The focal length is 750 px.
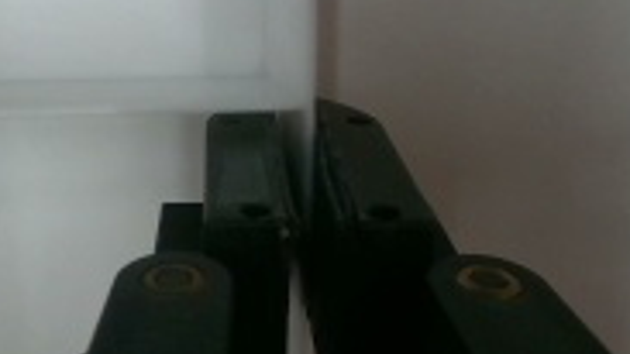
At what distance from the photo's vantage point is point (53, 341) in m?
0.177

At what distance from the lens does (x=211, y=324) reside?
6.7cm

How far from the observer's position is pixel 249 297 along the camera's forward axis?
0.082m

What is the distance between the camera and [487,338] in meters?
0.068
